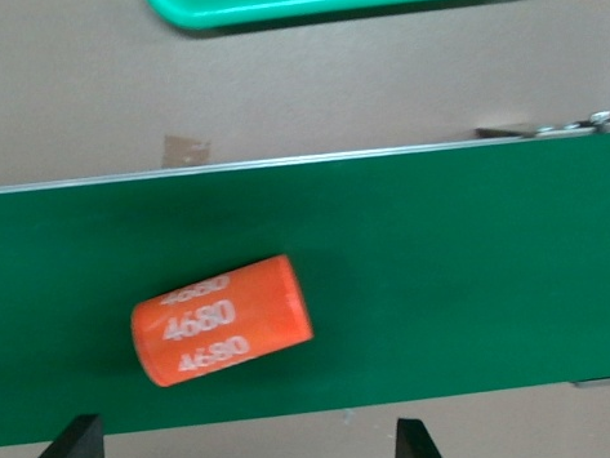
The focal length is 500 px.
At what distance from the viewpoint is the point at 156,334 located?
23.9 centimetres

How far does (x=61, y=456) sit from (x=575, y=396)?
1.288 feet

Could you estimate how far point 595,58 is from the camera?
32.8cm

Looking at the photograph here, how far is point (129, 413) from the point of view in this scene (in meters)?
0.28

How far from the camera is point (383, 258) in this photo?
27.5 cm

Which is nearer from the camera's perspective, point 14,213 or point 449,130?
point 14,213

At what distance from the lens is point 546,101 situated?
33.2cm

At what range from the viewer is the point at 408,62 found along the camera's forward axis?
1.041 ft

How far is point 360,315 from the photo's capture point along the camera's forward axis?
281 mm

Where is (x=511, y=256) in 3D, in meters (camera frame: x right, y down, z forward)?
(0.115, 0.015, 0.283)

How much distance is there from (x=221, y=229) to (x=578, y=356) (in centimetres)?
22.7

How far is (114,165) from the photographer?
0.32 meters

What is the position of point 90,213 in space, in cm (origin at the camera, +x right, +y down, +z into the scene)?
(-11.0, -0.8, 25.2)

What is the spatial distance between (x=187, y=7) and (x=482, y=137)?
20.0 centimetres

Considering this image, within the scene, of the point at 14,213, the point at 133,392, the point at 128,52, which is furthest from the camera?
the point at 128,52

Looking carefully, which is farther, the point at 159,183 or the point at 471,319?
the point at 471,319

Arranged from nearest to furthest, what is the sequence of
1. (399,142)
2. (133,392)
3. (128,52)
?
(133,392) < (128,52) < (399,142)

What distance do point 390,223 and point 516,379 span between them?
129 mm

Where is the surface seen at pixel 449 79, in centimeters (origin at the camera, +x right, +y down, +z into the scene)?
(9.1, -9.4, 32.2)

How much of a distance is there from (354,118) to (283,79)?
51mm

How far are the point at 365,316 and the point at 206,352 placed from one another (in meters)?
0.09

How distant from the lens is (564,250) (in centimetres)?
28.5

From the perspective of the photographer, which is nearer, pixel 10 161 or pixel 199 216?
pixel 199 216
